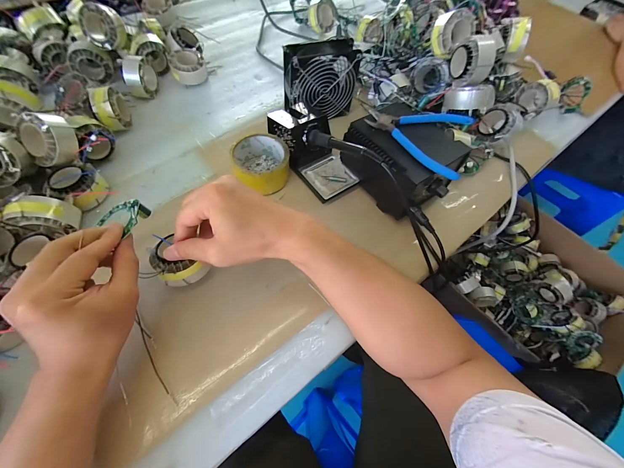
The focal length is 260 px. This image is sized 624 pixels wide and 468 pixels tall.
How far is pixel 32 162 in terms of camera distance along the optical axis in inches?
13.73

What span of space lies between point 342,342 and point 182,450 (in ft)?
0.637

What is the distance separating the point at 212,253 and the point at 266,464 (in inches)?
15.34

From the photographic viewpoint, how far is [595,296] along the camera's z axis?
0.789 meters

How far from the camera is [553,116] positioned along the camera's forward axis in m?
0.539

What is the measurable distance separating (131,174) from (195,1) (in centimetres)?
59.4

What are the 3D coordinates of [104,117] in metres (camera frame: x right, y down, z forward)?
(-0.332, -0.186, 0.419)

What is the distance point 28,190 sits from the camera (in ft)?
1.143

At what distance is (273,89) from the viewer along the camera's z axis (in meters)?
0.546

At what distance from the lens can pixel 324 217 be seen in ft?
1.313

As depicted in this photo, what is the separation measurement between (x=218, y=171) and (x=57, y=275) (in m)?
0.261

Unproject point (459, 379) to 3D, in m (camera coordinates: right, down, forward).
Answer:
(0.149, 0.147, 0.264)

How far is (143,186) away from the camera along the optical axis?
40.2cm

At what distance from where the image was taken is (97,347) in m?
0.217

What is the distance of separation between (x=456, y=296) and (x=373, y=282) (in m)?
0.550

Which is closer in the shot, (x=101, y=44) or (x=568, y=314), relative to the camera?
(x=101, y=44)

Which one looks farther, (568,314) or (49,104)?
(568,314)

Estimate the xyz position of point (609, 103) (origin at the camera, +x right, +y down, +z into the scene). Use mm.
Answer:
(651, -285, 573)

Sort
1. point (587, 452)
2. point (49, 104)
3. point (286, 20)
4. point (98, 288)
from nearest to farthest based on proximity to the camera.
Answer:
point (587, 452) → point (98, 288) → point (49, 104) → point (286, 20)

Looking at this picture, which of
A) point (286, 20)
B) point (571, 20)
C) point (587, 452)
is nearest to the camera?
point (587, 452)

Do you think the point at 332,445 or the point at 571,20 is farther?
the point at 571,20

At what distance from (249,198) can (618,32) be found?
1.076 meters

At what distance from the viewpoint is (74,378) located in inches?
8.10
